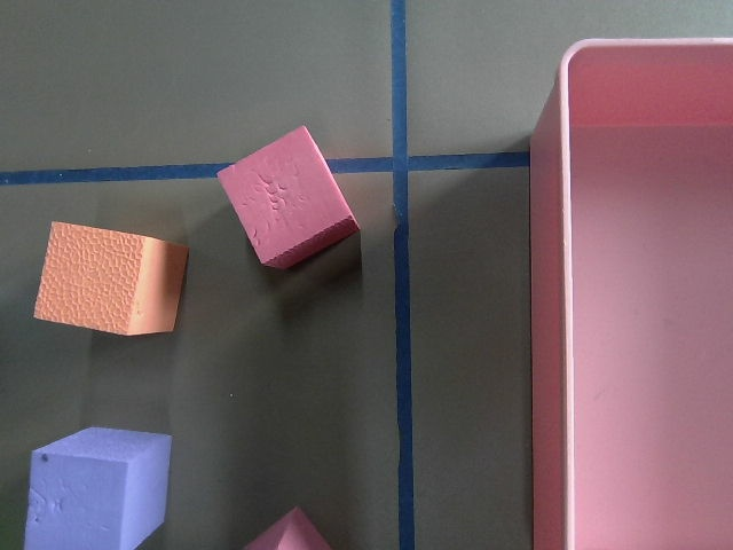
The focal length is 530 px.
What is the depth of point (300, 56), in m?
0.374
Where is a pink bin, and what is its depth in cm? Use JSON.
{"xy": [632, 199], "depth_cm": 35.0}
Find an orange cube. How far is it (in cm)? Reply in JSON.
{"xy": [110, 281], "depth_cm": 31.3}
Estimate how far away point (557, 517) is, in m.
0.273
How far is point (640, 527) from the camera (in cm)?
33.9
